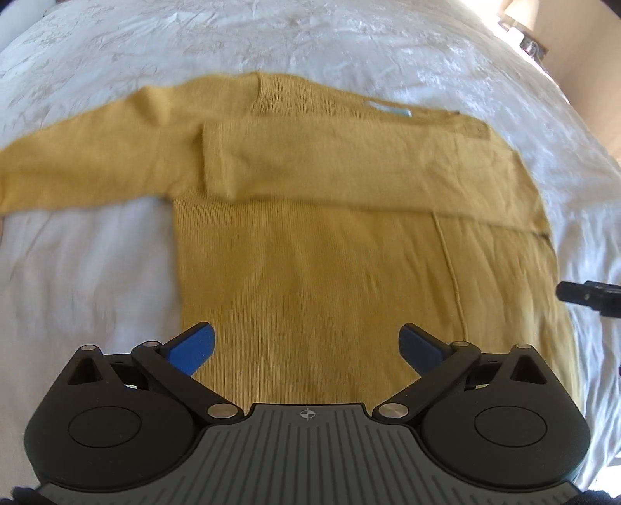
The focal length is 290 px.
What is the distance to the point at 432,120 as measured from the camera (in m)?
0.27

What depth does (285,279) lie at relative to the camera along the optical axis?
0.18 meters

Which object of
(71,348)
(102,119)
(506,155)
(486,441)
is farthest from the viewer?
(506,155)

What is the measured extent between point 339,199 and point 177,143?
13.7 cm

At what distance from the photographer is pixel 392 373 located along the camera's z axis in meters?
0.16

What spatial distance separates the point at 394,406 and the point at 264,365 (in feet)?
0.35

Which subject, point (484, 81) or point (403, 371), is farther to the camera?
point (484, 81)

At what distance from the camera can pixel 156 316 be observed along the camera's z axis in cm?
15.4

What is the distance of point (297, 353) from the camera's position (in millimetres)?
161

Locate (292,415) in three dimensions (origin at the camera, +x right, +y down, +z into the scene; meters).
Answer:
(-0.003, 0.036, 0.059)

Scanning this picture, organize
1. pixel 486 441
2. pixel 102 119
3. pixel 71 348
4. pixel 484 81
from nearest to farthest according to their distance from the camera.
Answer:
1. pixel 486 441
2. pixel 71 348
3. pixel 102 119
4. pixel 484 81

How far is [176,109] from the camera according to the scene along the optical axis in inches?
8.40

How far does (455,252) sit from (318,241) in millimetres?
111

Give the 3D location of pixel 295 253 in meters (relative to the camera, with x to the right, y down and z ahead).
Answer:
(-0.007, -0.004, 0.186)

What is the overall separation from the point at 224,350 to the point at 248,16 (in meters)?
0.46

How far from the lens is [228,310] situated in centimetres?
16.4

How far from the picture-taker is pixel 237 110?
225 mm

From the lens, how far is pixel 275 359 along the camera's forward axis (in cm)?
15.6

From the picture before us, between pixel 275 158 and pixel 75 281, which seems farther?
pixel 275 158

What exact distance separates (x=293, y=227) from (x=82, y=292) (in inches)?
6.04

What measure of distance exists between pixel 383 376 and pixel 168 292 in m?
0.14

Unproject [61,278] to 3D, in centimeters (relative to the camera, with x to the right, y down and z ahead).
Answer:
(-17.1, 1.3, 14.5)

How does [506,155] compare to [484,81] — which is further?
[484,81]
